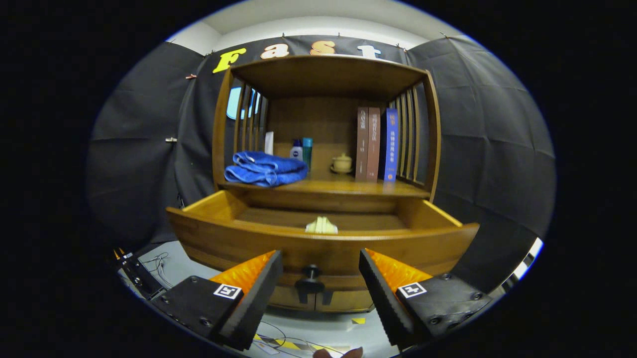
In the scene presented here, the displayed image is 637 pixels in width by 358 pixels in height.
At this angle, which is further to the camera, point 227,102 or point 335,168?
point 335,168

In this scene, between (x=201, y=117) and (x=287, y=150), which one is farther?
(x=201, y=117)

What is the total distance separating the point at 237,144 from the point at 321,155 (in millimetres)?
347

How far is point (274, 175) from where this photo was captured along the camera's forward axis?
337 mm

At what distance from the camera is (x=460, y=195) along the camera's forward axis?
2.208 ft

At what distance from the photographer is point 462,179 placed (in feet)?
2.145

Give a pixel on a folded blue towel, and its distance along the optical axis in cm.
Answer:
[265,169], 36.7 cm

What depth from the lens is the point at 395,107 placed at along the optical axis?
1.676 feet

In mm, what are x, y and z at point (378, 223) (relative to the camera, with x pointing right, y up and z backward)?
(149, -117, -407)

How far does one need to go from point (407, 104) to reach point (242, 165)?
54.6 centimetres

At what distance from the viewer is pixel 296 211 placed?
469mm

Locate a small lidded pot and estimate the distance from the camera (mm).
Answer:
(342,163), 572 mm

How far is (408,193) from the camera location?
1.103 feet

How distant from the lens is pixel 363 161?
0.501 m

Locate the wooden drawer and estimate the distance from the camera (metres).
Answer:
(249,233), 0.161 metres

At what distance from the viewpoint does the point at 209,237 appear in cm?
16.9

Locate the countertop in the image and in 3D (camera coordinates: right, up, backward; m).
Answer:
[348,188], at (0.059, -0.007, -0.371)

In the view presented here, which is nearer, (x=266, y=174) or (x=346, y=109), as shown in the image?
(x=266, y=174)

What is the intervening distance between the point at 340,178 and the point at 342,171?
8.1 cm

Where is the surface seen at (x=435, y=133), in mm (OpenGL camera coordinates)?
(261, 140, -294)

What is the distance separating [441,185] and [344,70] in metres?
0.876
